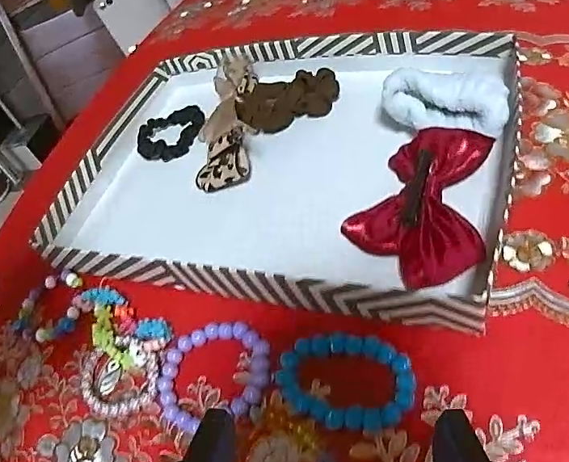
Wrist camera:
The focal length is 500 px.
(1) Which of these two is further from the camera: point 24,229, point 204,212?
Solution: point 24,229
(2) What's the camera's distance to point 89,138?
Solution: approximately 50.7 centimetres
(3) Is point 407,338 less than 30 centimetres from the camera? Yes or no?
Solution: yes
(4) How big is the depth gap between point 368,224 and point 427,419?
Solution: approximately 7.1 centimetres
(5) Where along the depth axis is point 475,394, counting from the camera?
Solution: approximately 21.2 centimetres
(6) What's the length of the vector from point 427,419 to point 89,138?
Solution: approximately 44.7 centimetres
